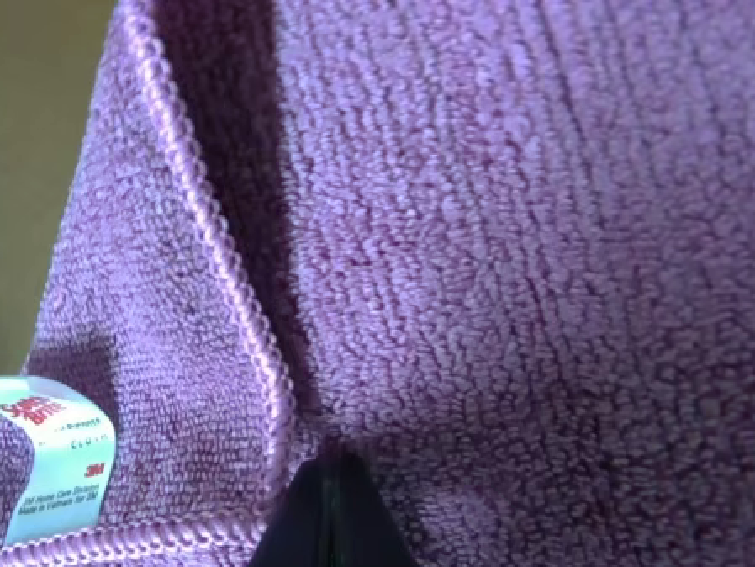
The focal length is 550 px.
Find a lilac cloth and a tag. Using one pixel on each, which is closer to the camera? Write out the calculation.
Lilac cloth: at (540, 185), depth ≈ 7.6 cm
Tag: at (66, 426), depth ≈ 11.5 cm
Compare the depths: 7.6 < 11.5
Closer: lilac cloth
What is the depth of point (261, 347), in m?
0.09
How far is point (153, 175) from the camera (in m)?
0.10
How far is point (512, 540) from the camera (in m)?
0.09
